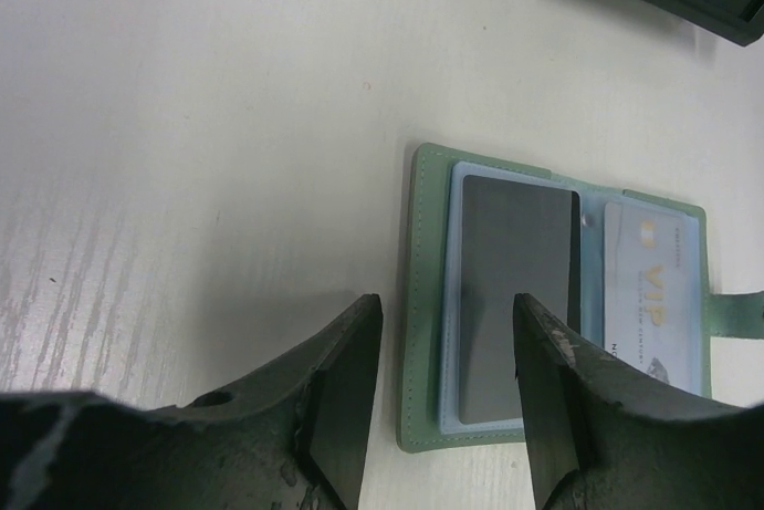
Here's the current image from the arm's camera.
To bring the grey credit card at [519, 216] into the middle of the view after focusing on the white credit card at [651, 267], should I tell the operator to pan left or right? left
If the grey credit card at [519, 216] were pushed straight toward the white credit card at [651, 267], which way would it move from the camera's view, left or right? right
